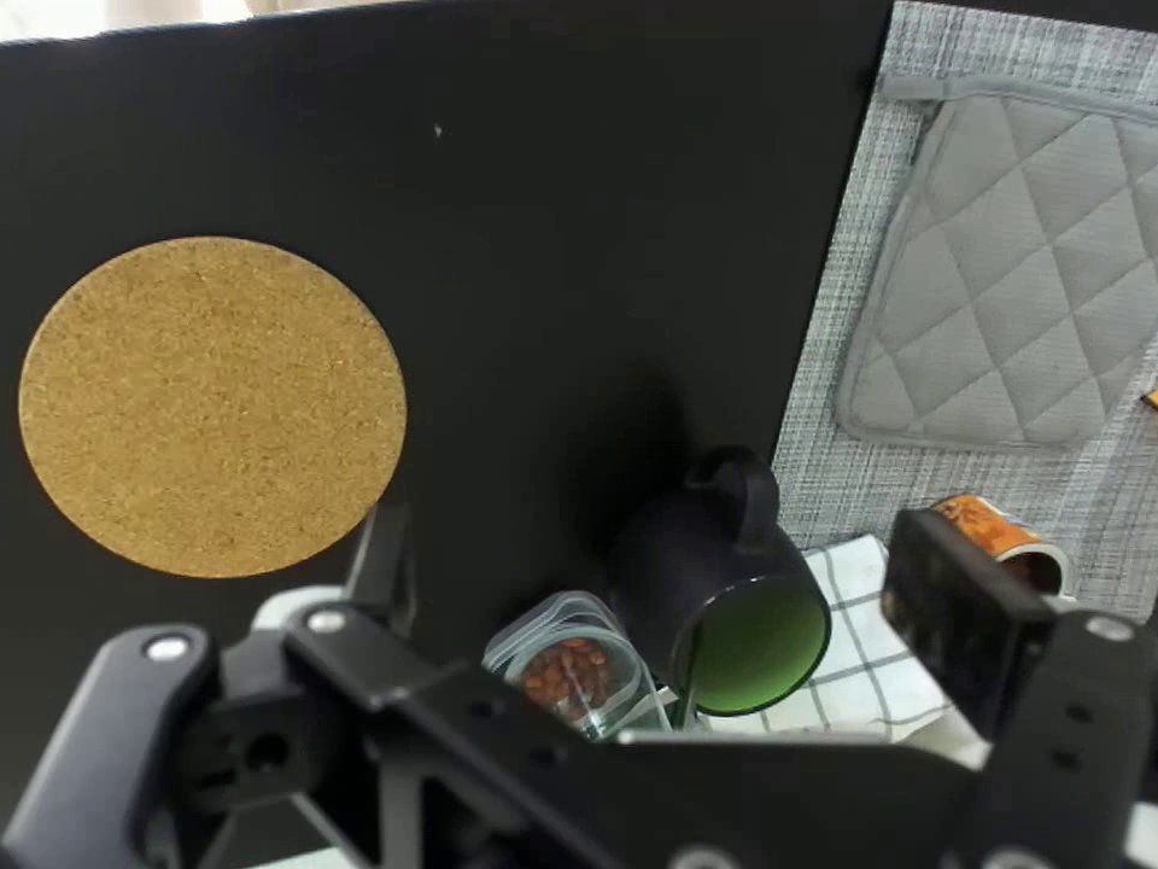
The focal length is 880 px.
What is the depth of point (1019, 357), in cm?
53.2
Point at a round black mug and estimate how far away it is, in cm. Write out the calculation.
Position in the image: (695, 569)
Edges: (666, 494), (780, 700)
Size in pixels = sqrt((780 - 666)^2 + (700 - 494)^2) = 235 px
Real size: about 12.4 cm
Distance = focal length * real size / size in pixels = 880 * 12.4 / 235 = 46.4 cm
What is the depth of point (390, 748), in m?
0.094
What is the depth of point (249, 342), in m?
0.429
